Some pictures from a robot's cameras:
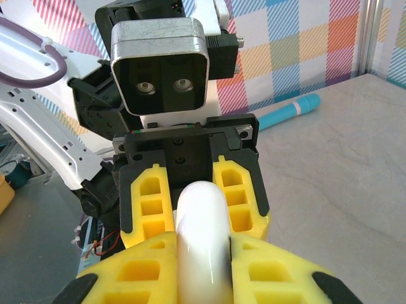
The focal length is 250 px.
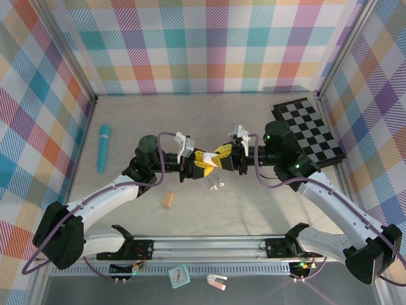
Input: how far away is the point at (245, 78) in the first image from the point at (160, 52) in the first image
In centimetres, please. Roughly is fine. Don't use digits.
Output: sixty-eight centimetres
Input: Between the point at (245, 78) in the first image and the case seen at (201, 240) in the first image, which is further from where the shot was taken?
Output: the point at (245, 78) in the first image
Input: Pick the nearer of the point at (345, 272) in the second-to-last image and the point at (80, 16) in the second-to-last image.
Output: the point at (345, 272) in the second-to-last image
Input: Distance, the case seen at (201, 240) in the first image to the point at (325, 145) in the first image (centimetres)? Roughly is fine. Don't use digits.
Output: fifty-six centimetres
